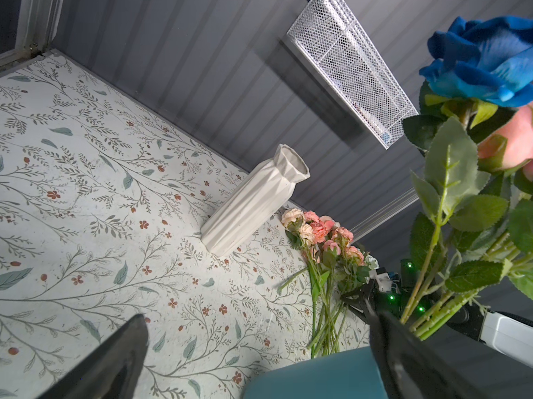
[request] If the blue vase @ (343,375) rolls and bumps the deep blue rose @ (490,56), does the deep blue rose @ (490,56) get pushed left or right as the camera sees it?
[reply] right
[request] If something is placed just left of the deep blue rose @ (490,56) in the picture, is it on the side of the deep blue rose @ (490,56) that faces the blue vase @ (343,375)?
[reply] yes
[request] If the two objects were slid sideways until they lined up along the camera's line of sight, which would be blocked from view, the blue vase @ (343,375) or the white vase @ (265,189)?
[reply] the white vase
